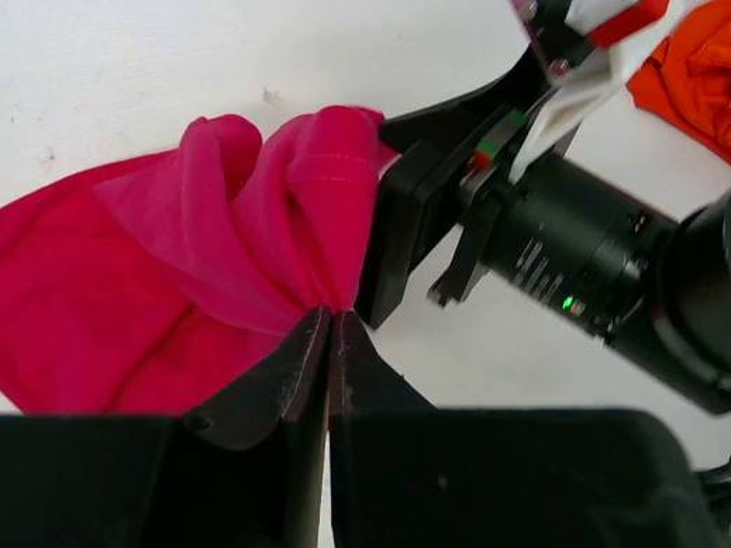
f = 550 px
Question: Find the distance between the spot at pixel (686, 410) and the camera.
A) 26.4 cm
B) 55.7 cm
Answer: B

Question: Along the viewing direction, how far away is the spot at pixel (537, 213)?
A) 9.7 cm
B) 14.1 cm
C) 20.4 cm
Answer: C

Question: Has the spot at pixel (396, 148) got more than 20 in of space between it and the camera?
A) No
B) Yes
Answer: A

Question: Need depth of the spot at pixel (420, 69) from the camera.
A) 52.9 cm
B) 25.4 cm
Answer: A

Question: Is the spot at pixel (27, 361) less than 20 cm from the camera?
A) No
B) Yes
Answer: A

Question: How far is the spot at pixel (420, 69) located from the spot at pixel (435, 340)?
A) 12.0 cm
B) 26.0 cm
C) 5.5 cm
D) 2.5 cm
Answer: B

